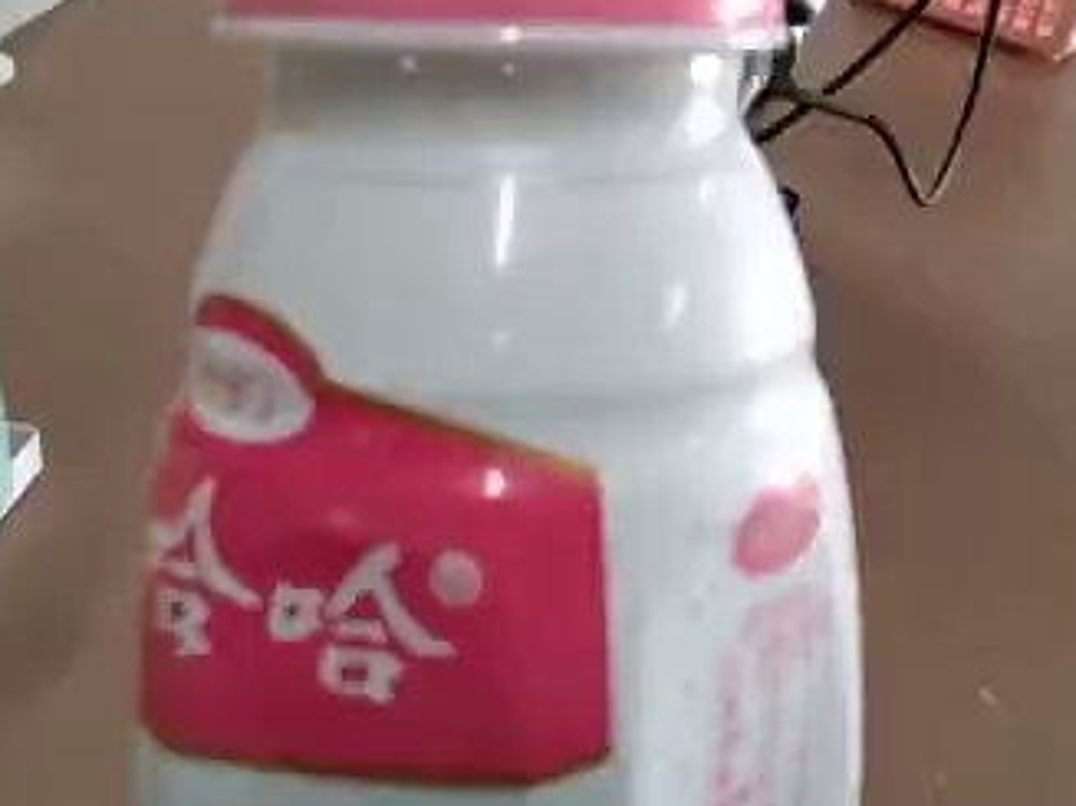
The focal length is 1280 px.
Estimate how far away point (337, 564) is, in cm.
7.8
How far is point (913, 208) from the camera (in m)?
0.789
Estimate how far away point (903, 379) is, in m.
0.598
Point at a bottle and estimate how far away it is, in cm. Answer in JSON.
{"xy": [505, 583], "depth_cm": 7.8}
